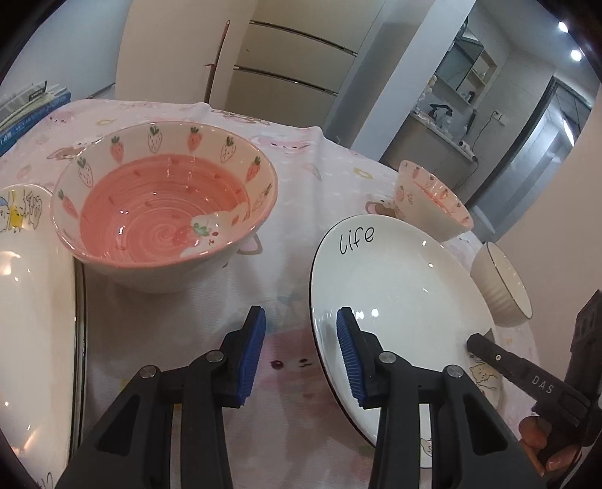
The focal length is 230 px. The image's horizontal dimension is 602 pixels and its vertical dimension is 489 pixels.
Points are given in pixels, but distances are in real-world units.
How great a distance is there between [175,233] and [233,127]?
0.214m

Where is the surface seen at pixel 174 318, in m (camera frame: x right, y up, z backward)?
(-0.068, -0.035, -0.107)

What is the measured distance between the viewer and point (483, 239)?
6.126 feet

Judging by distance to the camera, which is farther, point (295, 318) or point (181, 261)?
point (295, 318)

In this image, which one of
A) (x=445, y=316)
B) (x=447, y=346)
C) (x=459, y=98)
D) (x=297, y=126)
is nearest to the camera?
(x=447, y=346)

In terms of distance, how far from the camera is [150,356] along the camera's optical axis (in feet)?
0.293

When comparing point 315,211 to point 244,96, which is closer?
point 315,211

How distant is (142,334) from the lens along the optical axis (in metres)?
0.094

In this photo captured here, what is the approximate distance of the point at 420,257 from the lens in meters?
0.207

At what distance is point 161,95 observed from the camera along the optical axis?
1.043 meters

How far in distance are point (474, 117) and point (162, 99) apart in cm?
256.3

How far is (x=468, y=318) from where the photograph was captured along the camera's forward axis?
0.176 meters

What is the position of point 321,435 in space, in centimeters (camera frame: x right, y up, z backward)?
(1.1, -9.6, -9.4)

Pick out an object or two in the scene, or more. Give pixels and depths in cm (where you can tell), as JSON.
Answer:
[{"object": "pink strawberry bowl", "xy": [165, 210], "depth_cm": 13.7}, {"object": "white bowl", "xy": [500, 286]}, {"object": "white plate", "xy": [394, 286], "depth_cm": 18.4}]

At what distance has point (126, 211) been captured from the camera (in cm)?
11.8

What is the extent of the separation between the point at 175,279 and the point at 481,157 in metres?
2.243

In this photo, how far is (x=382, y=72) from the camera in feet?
3.185

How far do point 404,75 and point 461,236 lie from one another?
3.694 ft
